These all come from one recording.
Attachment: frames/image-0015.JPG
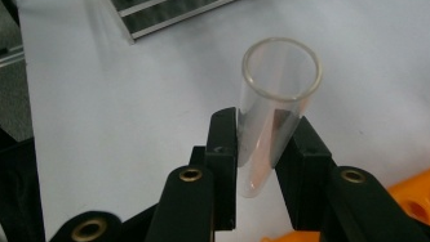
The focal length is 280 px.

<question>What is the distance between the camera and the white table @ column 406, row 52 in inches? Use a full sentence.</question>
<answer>The camera is separated from the white table @ column 406, row 52 by 9.8 in.</answer>
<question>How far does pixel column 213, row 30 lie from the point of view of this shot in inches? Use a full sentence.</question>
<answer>The distance from the camera to pixel column 213, row 30 is 11.2 in.</answer>
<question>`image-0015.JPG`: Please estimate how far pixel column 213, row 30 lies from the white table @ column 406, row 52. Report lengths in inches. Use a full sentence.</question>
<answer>The direct distance between pixel column 213, row 30 and the white table @ column 406, row 52 works out to 7.2 in.</answer>
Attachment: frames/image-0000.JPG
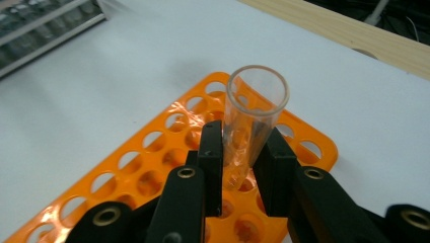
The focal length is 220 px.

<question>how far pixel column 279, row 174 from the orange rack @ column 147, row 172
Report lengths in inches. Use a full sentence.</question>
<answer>The distance from pixel column 279, row 174 to the orange rack @ column 147, row 172 is 4.2 in.</answer>
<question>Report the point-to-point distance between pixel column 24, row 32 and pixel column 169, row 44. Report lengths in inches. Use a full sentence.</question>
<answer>distance from pixel column 24, row 32 to pixel column 169, row 44 is roughly 6.7 in</answer>
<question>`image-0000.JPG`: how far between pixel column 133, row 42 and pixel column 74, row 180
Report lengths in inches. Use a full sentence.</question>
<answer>From pixel column 133, row 42 to pixel column 74, row 180 it is 7.5 in.</answer>
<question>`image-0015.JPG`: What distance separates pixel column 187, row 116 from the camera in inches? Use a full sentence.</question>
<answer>Pixel column 187, row 116 has a depth from the camera of 9.7 in.</answer>
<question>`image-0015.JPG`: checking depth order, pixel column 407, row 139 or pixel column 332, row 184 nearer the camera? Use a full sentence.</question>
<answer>Comparing pixel column 407, row 139 and pixel column 332, row 184, the smaller distance from the camera belongs to pixel column 332, row 184.</answer>
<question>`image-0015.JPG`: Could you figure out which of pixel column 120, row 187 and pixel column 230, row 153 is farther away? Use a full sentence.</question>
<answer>Comparing pixel column 120, row 187 with pixel column 230, row 153, the object at greater depth is pixel column 120, row 187.</answer>
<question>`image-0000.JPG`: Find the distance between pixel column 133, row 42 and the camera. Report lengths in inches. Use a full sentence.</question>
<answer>Along the camera's viewing axis, pixel column 133, row 42 is 11.8 in out.</answer>
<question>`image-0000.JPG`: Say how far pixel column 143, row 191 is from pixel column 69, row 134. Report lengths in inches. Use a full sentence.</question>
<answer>The direct distance between pixel column 143, row 191 and pixel column 69, row 134 works out to 5.4 in.</answer>
